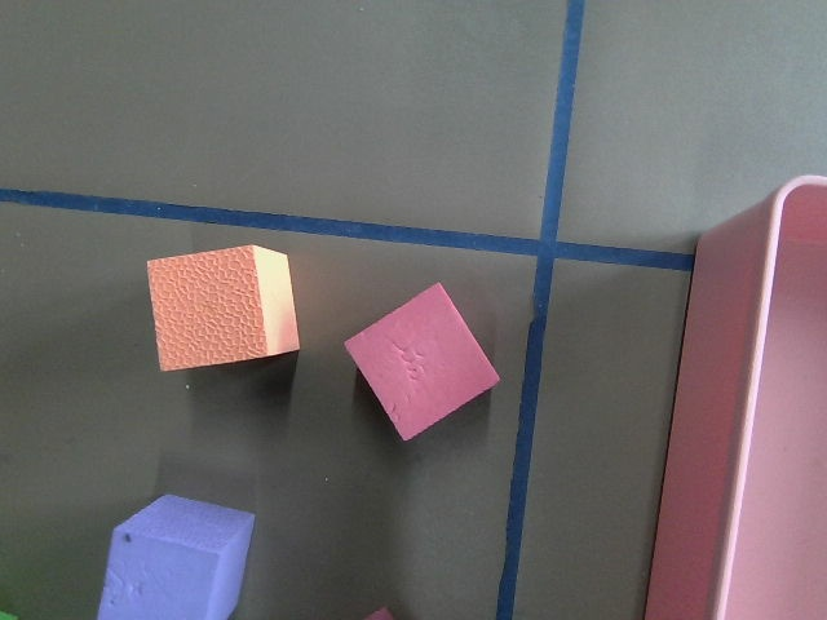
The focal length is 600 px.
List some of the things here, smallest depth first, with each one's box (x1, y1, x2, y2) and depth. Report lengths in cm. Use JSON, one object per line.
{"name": "pink cube", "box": [345, 284, 499, 440], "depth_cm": 31.2}
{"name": "pink cube", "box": [147, 245, 300, 371], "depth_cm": 31.5}
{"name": "purple cube", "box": [98, 495, 255, 620], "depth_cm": 32.0}
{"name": "pink plastic bin", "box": [646, 177, 827, 620], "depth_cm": 35.7}

